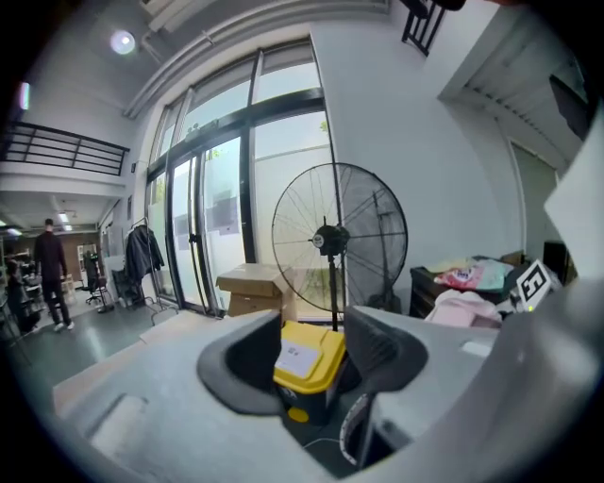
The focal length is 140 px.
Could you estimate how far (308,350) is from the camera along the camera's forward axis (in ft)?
1.829

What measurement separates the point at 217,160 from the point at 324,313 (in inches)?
89.55

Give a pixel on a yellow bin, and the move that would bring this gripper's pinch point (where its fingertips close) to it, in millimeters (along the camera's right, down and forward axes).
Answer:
(304, 361), offset (-28, 473, 381)

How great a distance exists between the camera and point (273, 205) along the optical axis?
4.709 ft

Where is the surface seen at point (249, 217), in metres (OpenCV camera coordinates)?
(-0.625, -0.218, 1.424)

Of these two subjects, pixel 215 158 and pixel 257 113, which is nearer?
pixel 257 113

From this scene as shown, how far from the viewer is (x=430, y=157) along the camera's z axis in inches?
33.76

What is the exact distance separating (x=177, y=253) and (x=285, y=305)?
6.562ft

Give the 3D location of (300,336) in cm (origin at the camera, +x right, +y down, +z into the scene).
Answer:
(-4.5, 51.9, 66.2)

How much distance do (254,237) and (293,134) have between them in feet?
3.969

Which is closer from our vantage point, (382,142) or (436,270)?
(436,270)

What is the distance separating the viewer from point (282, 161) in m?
1.400

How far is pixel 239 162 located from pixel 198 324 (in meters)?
2.111

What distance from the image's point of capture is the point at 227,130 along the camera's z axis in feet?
4.659

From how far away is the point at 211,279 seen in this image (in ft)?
5.343

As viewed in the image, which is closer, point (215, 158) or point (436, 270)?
point (436, 270)

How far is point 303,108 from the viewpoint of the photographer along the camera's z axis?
4.158ft

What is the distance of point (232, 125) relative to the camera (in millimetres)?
1384
